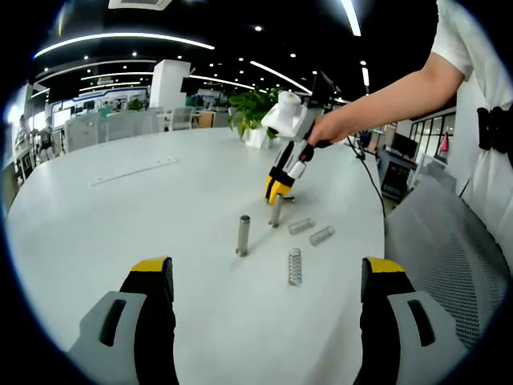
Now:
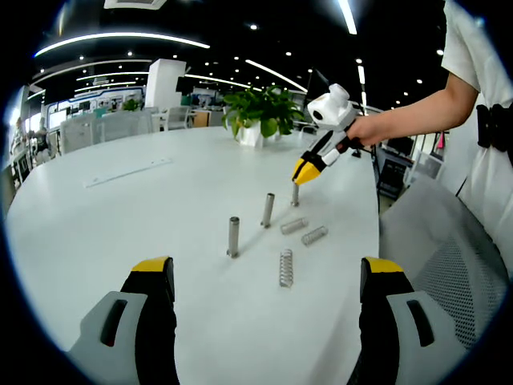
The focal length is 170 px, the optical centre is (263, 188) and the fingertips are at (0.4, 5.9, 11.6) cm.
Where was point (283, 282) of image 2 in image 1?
[292, 280]
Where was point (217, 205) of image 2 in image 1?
[222, 206]
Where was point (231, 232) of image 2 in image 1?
[241, 230]
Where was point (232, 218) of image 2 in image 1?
[243, 217]
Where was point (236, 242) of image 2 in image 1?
[245, 241]
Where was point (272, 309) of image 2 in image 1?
[280, 307]
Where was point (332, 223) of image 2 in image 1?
[338, 223]
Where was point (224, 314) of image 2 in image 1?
[231, 312]
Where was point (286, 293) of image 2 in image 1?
[293, 292]
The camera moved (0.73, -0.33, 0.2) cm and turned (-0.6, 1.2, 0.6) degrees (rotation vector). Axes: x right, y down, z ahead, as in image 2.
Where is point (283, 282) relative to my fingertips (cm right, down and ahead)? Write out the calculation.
Same point in image 1: (292, 280)
Lens distortion: too large to triangulate
Depth by eye ≈ 17.8 cm
Right of the camera ≈ 2.4 cm
Down from the camera ≈ 11.1 cm
From the fingertips = (right, down, depth) - fingertips = (2.4, 11.1, 17.8) - (0.4, 5.9, 11.6) = (2.0, 5.2, 6.2) cm
Between the fingers? no
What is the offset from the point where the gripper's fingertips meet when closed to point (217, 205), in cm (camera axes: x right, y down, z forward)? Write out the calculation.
Same point in image 1: (222, 206)
Lens distortion: small
With the camera's turn undone = (222, 206) rotated by (0.6, -1.2, -0.6) degrees = (218, 205)
Disparity in x = 218 - 217 = 1 px, too small to triangulate
Depth by eye ≈ 30.4 cm
Right of the camera ≈ -8.4 cm
Down from the camera ≈ 3.2 cm
From the fingertips = (right, down, depth) - fingertips = (-8.4, 3.2, 30.4) - (0.4, 5.9, 11.6) = (-8.8, -2.7, 18.8) cm
Between the fingers? no
